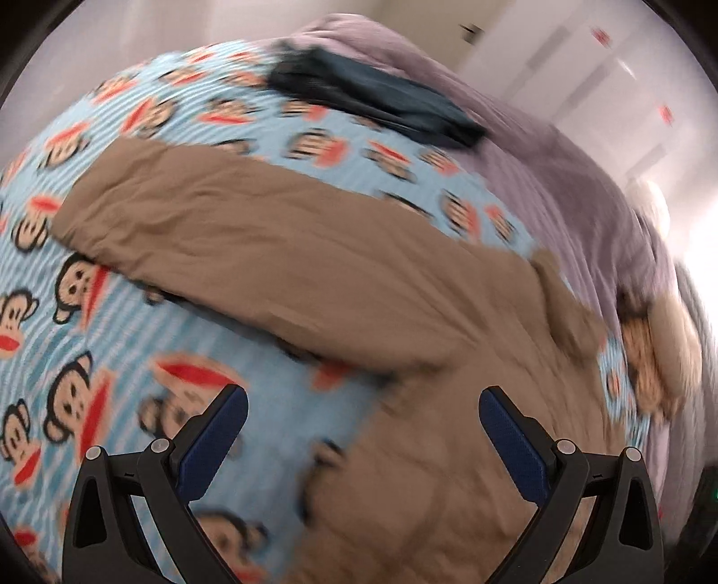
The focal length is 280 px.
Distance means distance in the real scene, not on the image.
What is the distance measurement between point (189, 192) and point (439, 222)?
10.11 inches

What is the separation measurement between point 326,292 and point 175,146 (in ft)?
0.697

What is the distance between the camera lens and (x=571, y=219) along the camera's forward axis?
610 millimetres

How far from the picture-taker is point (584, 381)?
0.319 metres

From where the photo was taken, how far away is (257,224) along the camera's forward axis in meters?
0.175

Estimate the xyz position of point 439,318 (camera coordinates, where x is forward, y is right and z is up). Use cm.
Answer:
(20.0, 5.9, -0.9)

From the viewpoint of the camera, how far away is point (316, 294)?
6.64 inches

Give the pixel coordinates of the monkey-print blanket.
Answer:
(112, 351)

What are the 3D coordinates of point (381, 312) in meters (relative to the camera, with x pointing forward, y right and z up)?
(0.181, 0.013, -0.004)

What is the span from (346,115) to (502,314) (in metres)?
0.325

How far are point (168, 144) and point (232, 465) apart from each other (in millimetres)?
281

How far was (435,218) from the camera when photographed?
0.297 metres

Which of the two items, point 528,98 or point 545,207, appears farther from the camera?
point 528,98

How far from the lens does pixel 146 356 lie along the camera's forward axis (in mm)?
136

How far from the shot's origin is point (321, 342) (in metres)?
0.158

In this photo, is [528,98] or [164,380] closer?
[164,380]

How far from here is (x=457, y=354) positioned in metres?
0.198
